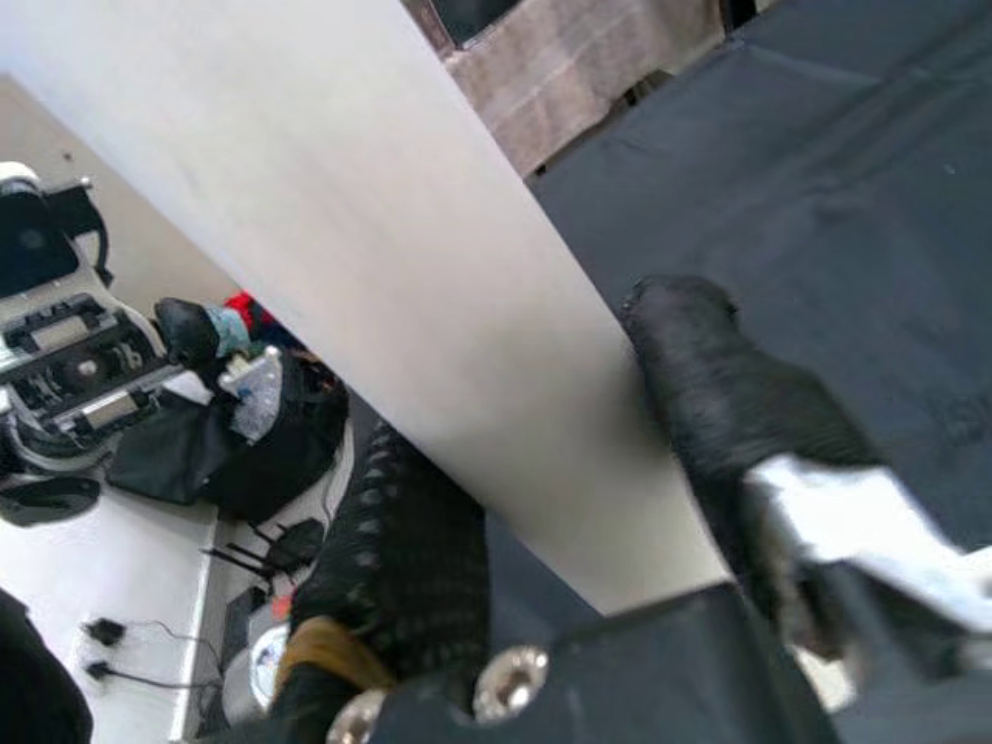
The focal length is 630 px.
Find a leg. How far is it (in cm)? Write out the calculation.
Location: (312, 217)
Edges: (311, 346), (495, 141)
Size in the image = √((495 - 311)² + (346 - 141)²) = 275 px
True size ≈ 2.7 cm
Depth = focal length · true size / size in the image = 630 · 2.7 / 275 = 6.2 cm
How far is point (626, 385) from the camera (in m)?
0.076
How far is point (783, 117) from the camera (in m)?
0.550
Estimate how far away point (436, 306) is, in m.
0.063
